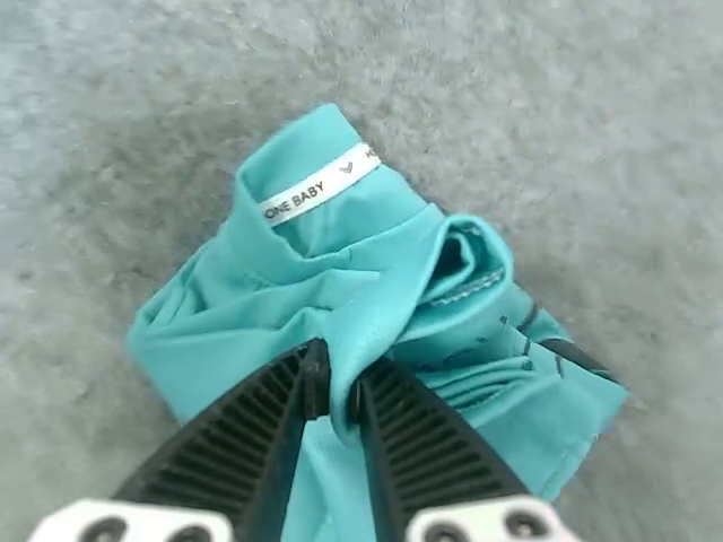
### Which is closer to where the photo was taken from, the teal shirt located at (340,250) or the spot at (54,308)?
The teal shirt located at (340,250).

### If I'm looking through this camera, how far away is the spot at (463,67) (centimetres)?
20.7 centimetres.

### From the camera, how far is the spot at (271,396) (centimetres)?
10.7 centimetres.

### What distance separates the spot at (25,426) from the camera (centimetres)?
19.0 centimetres.

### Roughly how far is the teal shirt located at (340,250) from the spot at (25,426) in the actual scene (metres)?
0.138 metres.

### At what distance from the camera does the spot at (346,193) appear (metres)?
0.168 metres.

